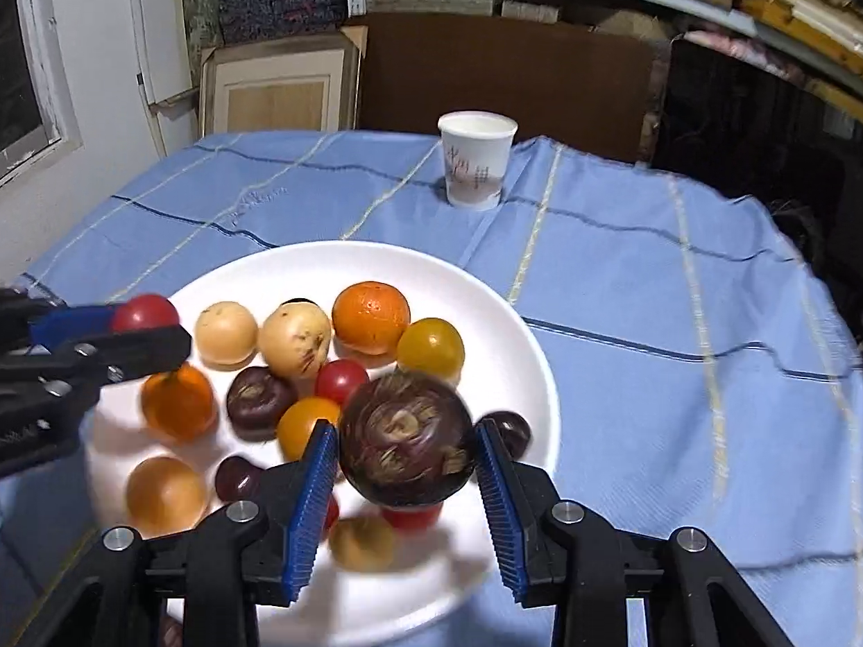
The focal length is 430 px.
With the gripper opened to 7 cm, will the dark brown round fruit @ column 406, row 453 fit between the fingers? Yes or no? Yes.
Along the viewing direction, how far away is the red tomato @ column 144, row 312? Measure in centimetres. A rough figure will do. 15 cm.
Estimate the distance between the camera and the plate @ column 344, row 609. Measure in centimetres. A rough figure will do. 15 cm.
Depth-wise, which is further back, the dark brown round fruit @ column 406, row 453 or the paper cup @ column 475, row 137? The paper cup.
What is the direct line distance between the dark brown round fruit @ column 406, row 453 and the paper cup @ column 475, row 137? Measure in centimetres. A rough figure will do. 31 cm.
